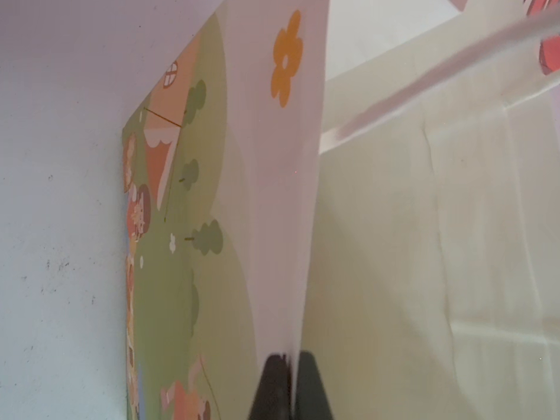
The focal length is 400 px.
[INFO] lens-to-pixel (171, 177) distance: 18 cm.
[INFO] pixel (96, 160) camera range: 32 cm.
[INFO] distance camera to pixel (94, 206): 31 cm.
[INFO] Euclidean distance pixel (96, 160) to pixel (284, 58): 26 cm.
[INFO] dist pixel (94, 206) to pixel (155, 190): 13 cm.
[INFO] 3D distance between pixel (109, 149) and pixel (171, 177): 17 cm.
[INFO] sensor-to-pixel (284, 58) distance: 11 cm.
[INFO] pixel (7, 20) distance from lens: 30 cm.
